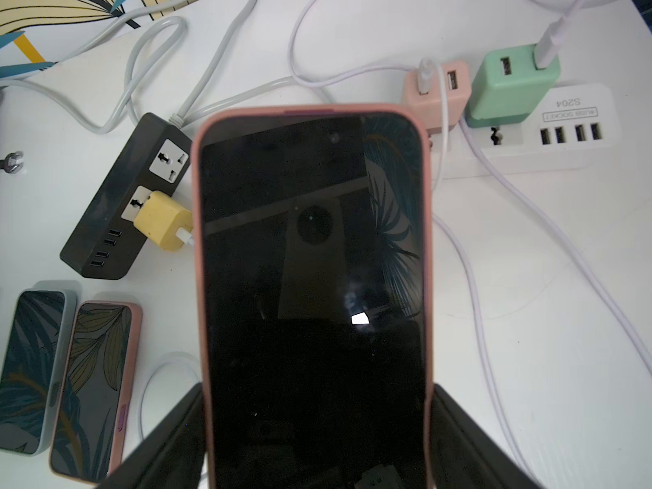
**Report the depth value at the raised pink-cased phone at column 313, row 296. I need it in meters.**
0.082 m

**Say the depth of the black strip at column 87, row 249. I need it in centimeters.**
24.2 cm

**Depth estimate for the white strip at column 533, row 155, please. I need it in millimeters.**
210 mm

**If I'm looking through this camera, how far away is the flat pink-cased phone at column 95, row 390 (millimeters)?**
257 mm

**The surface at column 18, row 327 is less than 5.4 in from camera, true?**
no

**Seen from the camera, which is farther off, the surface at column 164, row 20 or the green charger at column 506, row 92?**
the surface at column 164, row 20

